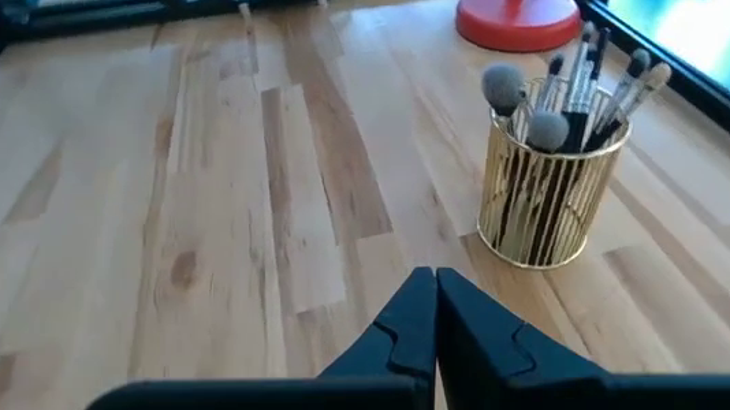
How much distance separates the camera from the makeup brushes at x=570, y=92?
(A) 26.2 cm
(B) 4.4 cm
(C) 14.4 cm
(D) 8.0 cm
(A)
Give me the range from the camera to pixel x=212, y=220.
(A) 61.5 cm
(B) 106.1 cm
(C) 35.6 cm
(C)
Give me the direct distance from the makeup brushes at x=570, y=92 to pixel x=636, y=172.
(A) 7.9 cm
(B) 24.5 cm
(C) 13.9 cm
(C)
How far from the camera would you say pixel x=655, y=140 is?
(A) 37.5 cm
(B) 388.9 cm
(C) 178.3 cm
(D) 81.8 cm
(A)
Give the depth of pixel x=313, y=152 relative to the camera.
(A) 20.4 cm
(B) 40.4 cm
(B)
distance camera pixel x=93, y=238
(A) 24.0 cm
(B) 35.3 cm
(B)
Tell me how far into the scene pixel x=636, y=172 sits, measured from the camera.
(A) 16.9 cm
(B) 35.0 cm
(B)
